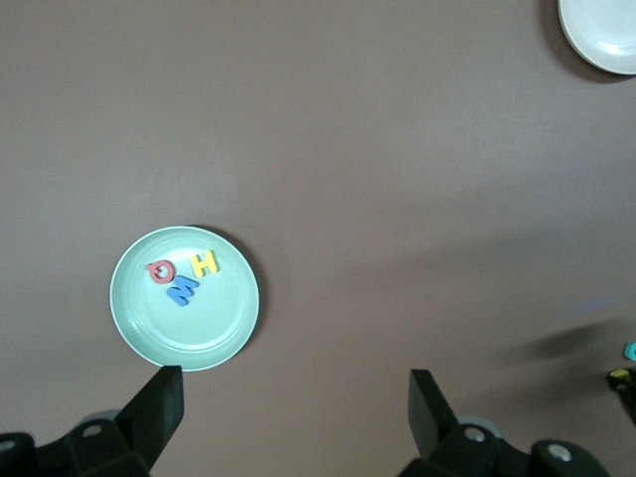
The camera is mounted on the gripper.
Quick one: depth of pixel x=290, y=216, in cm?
53.0 cm.
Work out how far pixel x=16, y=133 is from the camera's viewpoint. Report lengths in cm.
Depth: 51.2 cm.
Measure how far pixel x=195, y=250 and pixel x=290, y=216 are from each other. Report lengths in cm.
The distance is about 13.9 cm.
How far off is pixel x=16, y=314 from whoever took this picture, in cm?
Looks like 53.9 cm.
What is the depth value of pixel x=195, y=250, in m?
Depth: 0.526 m.
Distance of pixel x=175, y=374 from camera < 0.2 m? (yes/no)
yes
